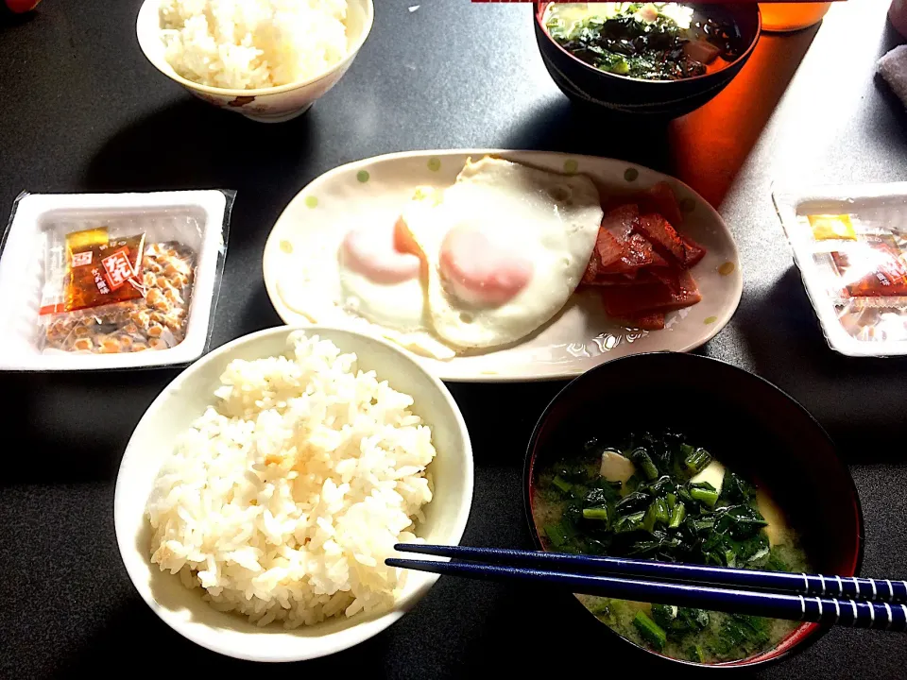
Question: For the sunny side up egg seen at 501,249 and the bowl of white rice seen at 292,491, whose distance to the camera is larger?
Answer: That would be the sunny side up egg.

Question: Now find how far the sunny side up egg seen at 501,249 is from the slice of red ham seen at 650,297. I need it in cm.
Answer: 7.0cm

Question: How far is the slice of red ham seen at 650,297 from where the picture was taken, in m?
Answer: 0.370m or so.

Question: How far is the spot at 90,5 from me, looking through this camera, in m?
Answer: 0.507m or so.

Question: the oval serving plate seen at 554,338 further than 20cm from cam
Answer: Yes

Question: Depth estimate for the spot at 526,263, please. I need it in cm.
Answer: Roughly 38.4cm from the viewpoint.

